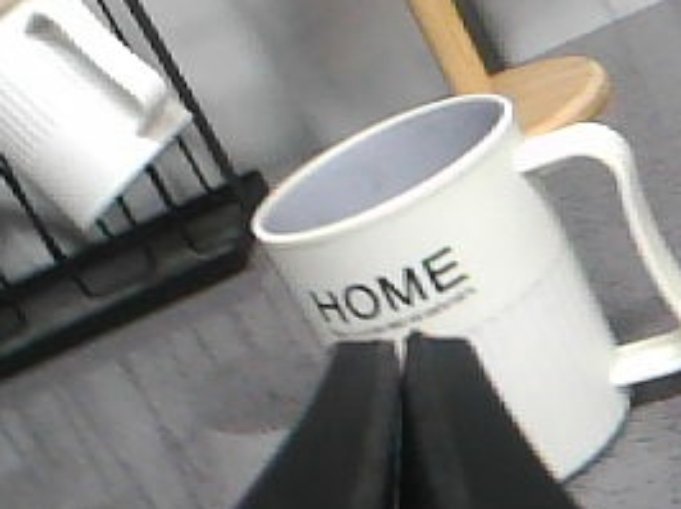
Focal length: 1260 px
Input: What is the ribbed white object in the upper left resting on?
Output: A black wire rack
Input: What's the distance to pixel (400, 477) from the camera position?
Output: about 0.10 m
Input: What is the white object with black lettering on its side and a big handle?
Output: It is a white mug with the word HOME on it.
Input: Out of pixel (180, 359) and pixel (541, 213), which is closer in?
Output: pixel (541, 213)
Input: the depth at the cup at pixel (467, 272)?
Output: about 0.33 m
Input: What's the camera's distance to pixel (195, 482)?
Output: about 0.47 m
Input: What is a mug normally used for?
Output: It is normally used for drinking hot drinks such as coffee or tea.
